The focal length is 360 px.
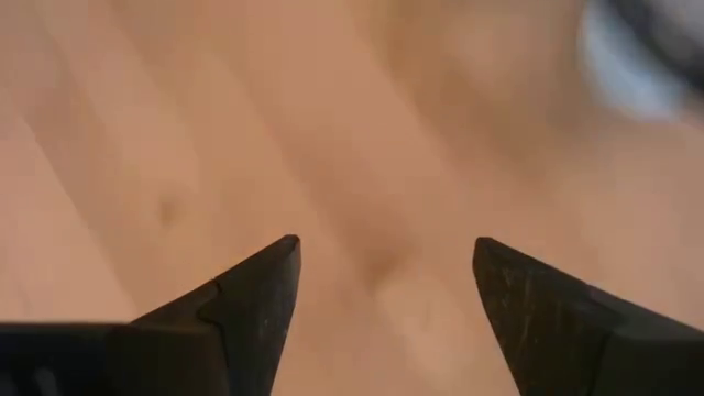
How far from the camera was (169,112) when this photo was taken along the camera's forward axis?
25.3 cm

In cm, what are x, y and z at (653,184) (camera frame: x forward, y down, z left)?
(23.4, -0.8, -20.4)

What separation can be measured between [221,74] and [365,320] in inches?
7.87

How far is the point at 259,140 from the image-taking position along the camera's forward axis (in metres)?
0.25

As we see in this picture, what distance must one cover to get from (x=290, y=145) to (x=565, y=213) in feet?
0.63

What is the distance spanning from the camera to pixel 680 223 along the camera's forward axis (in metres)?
0.23

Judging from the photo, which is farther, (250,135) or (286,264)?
(250,135)

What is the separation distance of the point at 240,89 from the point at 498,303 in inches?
8.88

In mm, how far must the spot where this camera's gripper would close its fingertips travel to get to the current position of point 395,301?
135

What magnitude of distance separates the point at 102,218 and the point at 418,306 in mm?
226

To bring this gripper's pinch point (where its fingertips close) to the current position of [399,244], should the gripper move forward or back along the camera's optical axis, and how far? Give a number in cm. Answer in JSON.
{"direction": "forward", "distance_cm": 12.8}

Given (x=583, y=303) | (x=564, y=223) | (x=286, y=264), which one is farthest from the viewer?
(x=564, y=223)

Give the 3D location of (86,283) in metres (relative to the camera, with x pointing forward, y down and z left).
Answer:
(0.242, 0.060, 0.182)

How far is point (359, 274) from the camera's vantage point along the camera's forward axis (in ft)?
0.77

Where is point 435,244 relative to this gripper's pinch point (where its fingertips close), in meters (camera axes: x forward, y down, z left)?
(0.127, 0.014, -0.046)

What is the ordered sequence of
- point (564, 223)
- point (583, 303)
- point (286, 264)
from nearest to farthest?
point (583, 303), point (286, 264), point (564, 223)

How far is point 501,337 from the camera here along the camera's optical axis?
89 millimetres

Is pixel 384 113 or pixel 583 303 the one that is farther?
pixel 384 113

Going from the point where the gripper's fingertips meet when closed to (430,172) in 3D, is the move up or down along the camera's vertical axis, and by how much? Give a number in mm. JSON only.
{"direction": "up", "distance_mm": 35}

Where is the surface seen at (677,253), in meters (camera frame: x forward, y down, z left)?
(0.230, 0.037, -0.214)

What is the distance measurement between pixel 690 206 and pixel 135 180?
1.239 feet

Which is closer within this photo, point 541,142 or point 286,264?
point 286,264

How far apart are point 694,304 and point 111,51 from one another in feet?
1.44

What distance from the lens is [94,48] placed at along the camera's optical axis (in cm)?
26.1

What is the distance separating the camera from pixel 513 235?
0.23 metres

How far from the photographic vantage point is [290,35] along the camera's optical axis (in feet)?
0.84

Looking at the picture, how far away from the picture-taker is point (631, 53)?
8.92 inches
